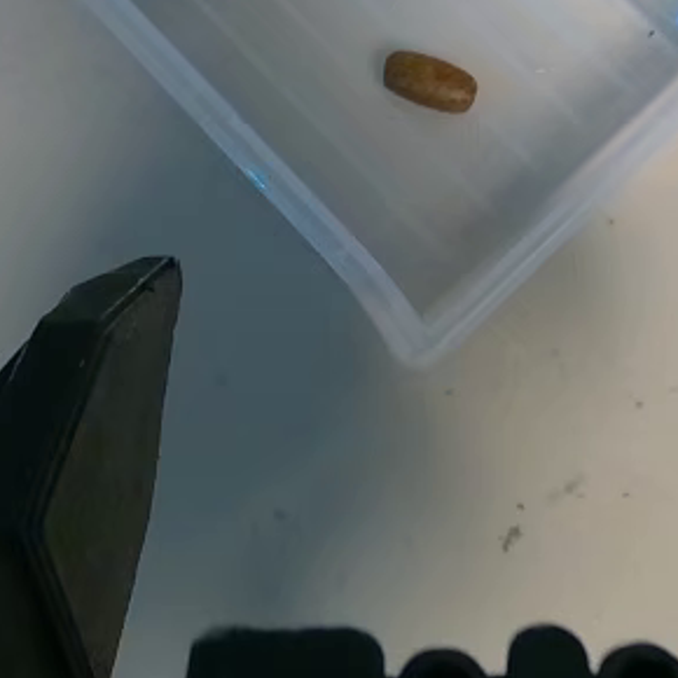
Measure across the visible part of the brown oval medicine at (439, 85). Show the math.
Actual size ≈ 1.9 cm
Opposite edges: (385, 67), (476, 97)
Apparent size = √((476 - 385)² + (97 - 67)²) = 96 px
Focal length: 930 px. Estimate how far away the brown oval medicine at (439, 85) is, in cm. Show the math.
Depth = focal length × actual size / apparent size = 930 × 1.9 / 96 = 18.4 cm
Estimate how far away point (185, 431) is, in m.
0.18
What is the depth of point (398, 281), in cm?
18.4
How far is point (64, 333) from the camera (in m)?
0.10
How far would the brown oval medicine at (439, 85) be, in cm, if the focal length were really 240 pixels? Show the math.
Depth = focal length × actual size / apparent size = 240 × 1.9 / 96 = 4.8 cm
